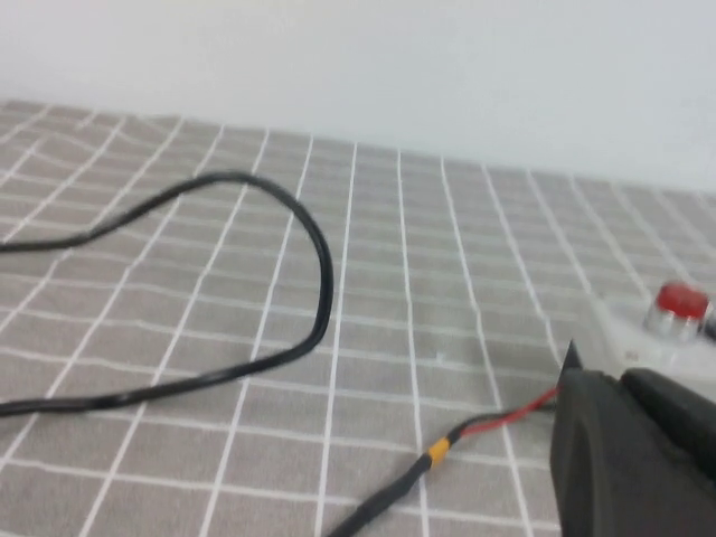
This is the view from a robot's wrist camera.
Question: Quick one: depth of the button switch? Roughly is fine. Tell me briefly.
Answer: Around 35 centimetres.

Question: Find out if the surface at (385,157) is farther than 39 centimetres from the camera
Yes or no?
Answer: yes

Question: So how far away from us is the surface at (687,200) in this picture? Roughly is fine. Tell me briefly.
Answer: It's about 74 centimetres away.

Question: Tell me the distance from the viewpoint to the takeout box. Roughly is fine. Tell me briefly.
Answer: I can't tell, because I don't see any takeout box.

